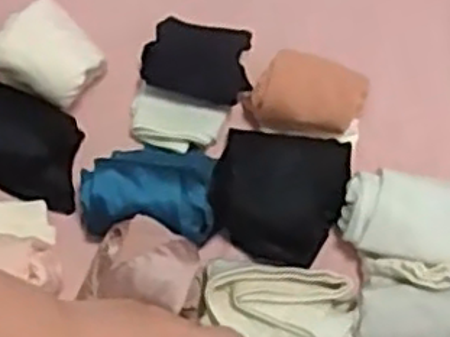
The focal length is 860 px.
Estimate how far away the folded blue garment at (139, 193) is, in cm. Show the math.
Opposite edges: (78, 196), (208, 196)
True size ≈ 8.8 cm
Size in the image = 208 - 78 = 130 px
Depth = focal length * true size / size in the image = 860 * 8.8 / 130 = 58.2 cm
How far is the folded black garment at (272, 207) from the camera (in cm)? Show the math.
Opposite edges: (209, 195), (346, 195)
True size ≈ 9.1 cm
Size in the image = 346 - 209 = 137 px
Depth = focal length * true size / size in the image = 860 * 9.1 / 137 = 57.1 cm
